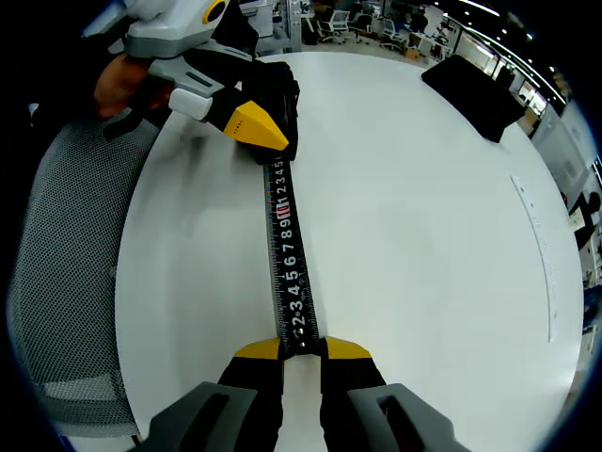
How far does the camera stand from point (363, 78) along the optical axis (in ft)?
0.757

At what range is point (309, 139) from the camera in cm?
18.4

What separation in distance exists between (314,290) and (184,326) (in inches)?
4.22

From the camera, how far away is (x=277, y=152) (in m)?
0.168

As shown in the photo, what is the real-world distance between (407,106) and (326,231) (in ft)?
0.742

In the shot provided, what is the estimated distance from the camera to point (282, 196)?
14.9cm

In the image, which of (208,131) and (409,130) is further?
(208,131)

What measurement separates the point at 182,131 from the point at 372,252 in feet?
0.980

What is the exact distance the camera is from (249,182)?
0.560 ft

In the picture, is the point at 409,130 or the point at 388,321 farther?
the point at 409,130

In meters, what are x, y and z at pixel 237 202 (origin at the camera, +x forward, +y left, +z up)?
(0.161, 0.055, 0.030)

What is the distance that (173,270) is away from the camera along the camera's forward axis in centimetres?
14.3

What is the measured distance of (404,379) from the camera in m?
0.107

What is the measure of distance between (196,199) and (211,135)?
0.348 feet

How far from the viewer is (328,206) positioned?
15.6 cm

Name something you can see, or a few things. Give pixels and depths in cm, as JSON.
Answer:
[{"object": "case", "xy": [279, 94], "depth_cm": 13.6}, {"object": "blade", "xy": [290, 255], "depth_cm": 12.4}, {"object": "bench", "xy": [423, 208], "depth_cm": 15.2}]

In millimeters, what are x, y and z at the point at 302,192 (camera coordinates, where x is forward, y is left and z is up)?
(162, 0, 38)

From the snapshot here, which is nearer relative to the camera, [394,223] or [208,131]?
[394,223]
